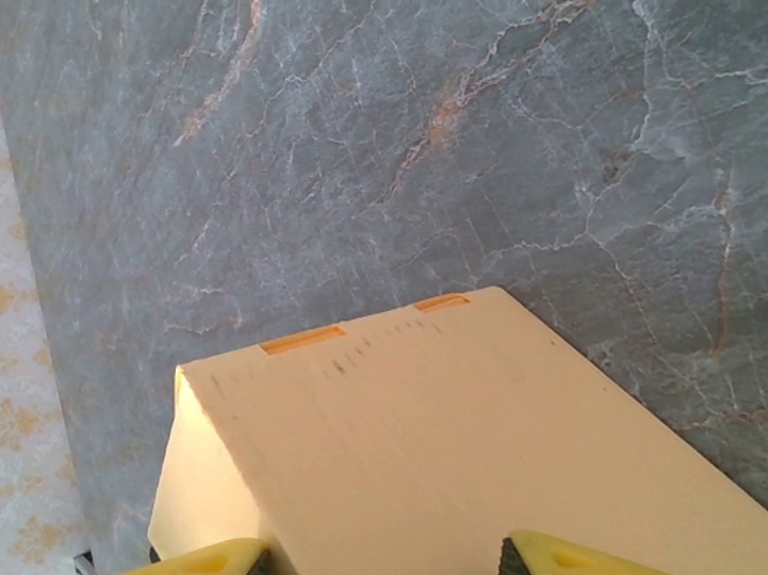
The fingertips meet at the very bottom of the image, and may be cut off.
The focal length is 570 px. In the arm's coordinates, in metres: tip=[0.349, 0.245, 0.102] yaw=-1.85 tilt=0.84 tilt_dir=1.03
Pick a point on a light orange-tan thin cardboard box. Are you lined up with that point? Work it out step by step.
Light orange-tan thin cardboard box: pixel (385, 443)
Going straight down, the gripper lands at: (487, 501)
Error right in the image ≈ -0.016 m
Error up in the image ≈ 0.011 m
Image right, in the arm's axes = (cos(yaw), sin(yaw)) = (cos(-1.85), sin(-1.85)) = (-0.276, -0.961)
Image up, in the arm's axes = (-sin(yaw), cos(yaw)) = (0.961, -0.276)
Move = error right * image right + error up * image up = -0.016 * (-0.276, -0.961) + 0.011 * (0.961, -0.276) = (0.015, 0.012) m
New position = tip + move = (0.349, 0.245) + (0.015, 0.012) = (0.364, 0.257) m
Length of the move = sqrt(0.015^2 + 0.012^2) = 0.019 m
Lined up (within 0.02 m)? 0.019 < 0.02, so yes
